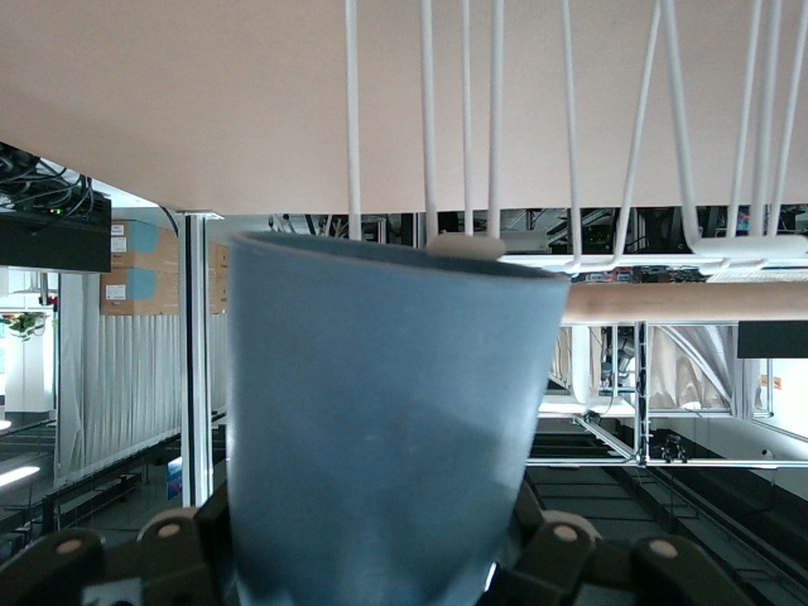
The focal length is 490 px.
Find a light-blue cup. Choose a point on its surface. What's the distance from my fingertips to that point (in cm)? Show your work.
Where the fingertips would meet: at (377, 493), depth ≈ 16.4 cm
Light-blue cup: at (388, 371), depth ≈ 9.0 cm
Forward = object depth - fingertip depth = 9.0 - 16.4 = -7.4 cm
Right of the fingertips ≈ 0.7 cm
Down from the fingertips ≈ -5.1 cm
Distance = sqrt(forward^2 + right^2 + down^2) = sqrt((-7.4)^2 + 0.7^2 + (-5.1)^2) = 9.0 cm
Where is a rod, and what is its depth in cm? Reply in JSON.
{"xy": [351, 47], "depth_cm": 31.5}
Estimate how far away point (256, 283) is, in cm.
9.4
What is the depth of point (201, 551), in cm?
10.0
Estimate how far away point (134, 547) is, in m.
0.10
